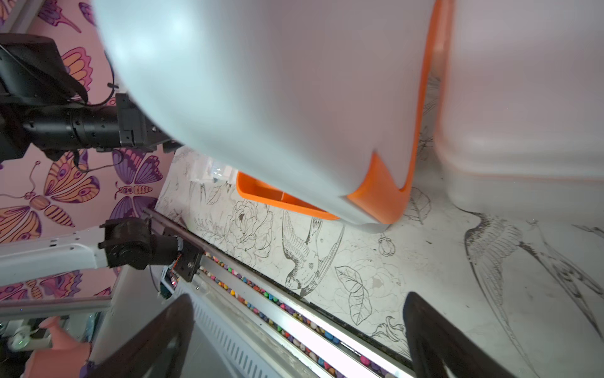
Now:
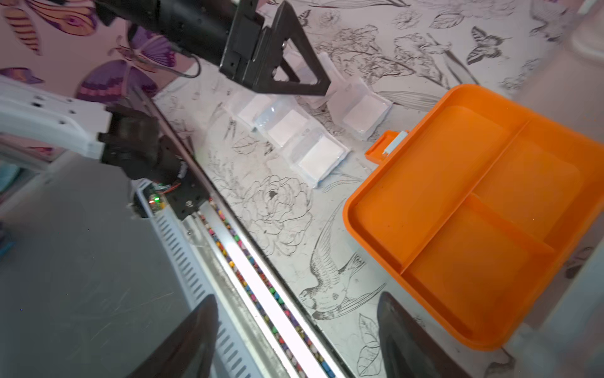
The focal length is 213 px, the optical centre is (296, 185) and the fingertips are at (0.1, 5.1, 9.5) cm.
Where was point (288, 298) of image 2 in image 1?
[279, 292]
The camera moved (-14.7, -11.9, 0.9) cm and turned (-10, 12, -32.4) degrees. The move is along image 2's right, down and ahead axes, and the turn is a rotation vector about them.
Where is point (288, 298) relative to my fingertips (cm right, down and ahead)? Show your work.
In image 1: (279, 292)
Lens distortion: small
With the camera's turn undone = (279, 292) rotated by (10, -12, 32.4) degrees = (192, 218)
Disparity in x = 192 − 288 = -96 px
Pixels from centre = 192 − 296 = -104 px
Depth = (focal length × move right − pixels from centre × move ahead) ÷ disparity = (213 × (-14.7) − (-104) × 0.9) ÷ (-96) = (-3131.1 − (-93.6)) ÷ (-96) = -3037.5 ÷ (-96) = 31.6 cm
Right of the camera ≈ -1.1 cm
Down from the camera ≈ 15.7 cm
Offset = (right, down, depth) − fingertips = (-1.1, 15.7, 31.6) − (0.1, 5.1, 9.5) = (-1.2, 10.6, 22.1) cm
Would closing now pinch that exact spot? no
